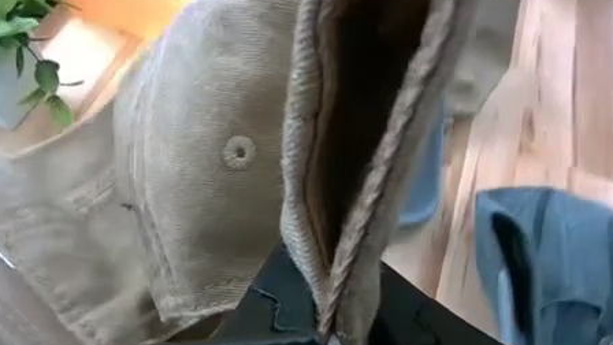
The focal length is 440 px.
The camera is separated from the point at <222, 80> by eleven centimetres.
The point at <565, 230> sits thirty-one centimetres from the camera.
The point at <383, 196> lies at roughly six centimetres from the camera.
